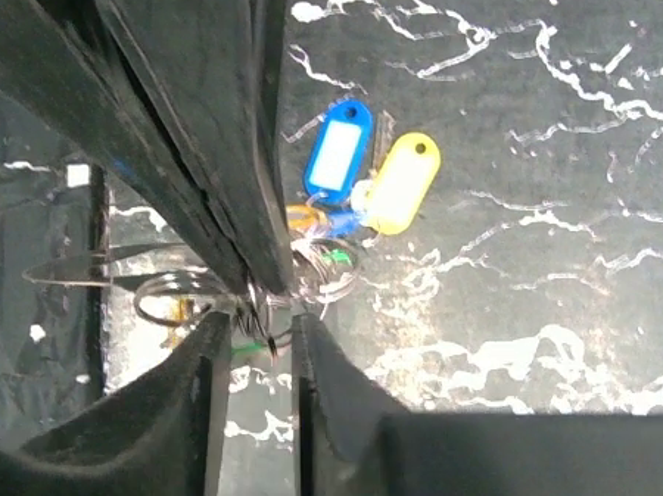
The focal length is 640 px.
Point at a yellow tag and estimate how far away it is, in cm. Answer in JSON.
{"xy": [413, 161], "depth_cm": 29.3}
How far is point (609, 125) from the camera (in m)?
0.297
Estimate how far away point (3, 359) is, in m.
0.290
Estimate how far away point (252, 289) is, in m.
0.135
